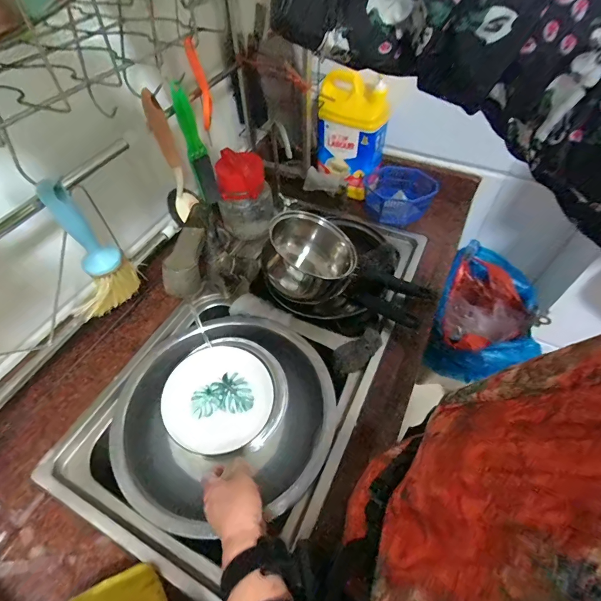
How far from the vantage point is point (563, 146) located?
21.1 cm

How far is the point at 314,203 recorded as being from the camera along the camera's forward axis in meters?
0.873

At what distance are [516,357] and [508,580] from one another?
0.531 metres

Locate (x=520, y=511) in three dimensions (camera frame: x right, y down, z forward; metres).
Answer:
(0.124, 0.119, 0.192)

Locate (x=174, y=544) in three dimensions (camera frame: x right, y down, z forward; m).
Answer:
(-0.164, 0.318, 0.444)

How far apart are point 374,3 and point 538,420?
0.256 m

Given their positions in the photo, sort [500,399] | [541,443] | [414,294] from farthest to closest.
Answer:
[414,294], [500,399], [541,443]

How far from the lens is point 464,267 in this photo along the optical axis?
0.811 meters

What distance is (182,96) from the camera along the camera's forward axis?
0.541 m

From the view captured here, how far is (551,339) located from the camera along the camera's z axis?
0.814 meters

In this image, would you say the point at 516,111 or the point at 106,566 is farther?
the point at 106,566

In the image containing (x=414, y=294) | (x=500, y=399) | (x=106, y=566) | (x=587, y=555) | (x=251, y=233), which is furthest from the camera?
(x=251, y=233)

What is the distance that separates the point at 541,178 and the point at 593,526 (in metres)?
0.208

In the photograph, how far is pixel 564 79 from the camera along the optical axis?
19.0 cm

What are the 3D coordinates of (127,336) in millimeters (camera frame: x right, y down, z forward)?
(-323, 67, 637)

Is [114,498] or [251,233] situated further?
[251,233]

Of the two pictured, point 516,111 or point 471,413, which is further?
point 471,413

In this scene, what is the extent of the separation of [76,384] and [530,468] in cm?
65.0

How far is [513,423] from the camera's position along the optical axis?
22.4 centimetres

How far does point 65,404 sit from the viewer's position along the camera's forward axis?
0.569 meters

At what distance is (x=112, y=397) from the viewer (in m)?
0.577

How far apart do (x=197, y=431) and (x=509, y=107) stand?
547 mm

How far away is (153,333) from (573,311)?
34.39 inches
